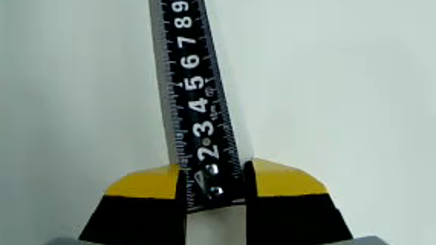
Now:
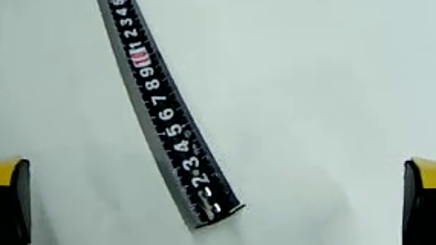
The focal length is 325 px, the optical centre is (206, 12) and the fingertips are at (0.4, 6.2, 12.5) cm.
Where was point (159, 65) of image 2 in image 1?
[197, 0]
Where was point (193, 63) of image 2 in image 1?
[238, 9]
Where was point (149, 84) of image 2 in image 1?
[178, 22]
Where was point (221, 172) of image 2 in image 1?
[235, 148]
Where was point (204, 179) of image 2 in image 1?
[213, 153]
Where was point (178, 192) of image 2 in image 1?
[177, 159]
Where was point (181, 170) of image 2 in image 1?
[188, 135]
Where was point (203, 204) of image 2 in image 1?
[203, 184]
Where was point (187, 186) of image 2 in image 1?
[190, 156]
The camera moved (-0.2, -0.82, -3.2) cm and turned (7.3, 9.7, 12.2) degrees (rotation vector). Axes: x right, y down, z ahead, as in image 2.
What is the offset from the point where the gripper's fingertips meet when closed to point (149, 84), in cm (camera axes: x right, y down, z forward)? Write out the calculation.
In image 1: (178, 22)
Lens distortion: too large to triangulate
Estimated depth ≈ 17.7 cm
Right of the camera = (x - centre x) × depth / focal length = (149 - 206) × 17.7 / 325 = -3.1 cm
Down from the camera = (y - centre y) × depth / focal length = (84 - 12) × 17.7 / 325 = 3.9 cm
From the fingertips = (right, down, depth) - fingertips = (-3.1, 3.9, 17.7) - (0.4, 6.2, 12.5) = (-3.5, -2.3, 5.2) cm
Between the fingers? no
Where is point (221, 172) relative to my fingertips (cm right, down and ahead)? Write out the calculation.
In image 1: (235, 148)
Lens distortion: too large to triangulate
Estimated depth ≈ 14.4 cm
Right of the camera ≈ 0.7 cm
Down from the camera ≈ 7.7 cm
From the fingertips = (right, down, depth) - fingertips = (0.7, 7.7, 14.4) - (0.4, 6.2, 12.5) = (0.3, 1.5, 1.9) cm
Between the fingers? no
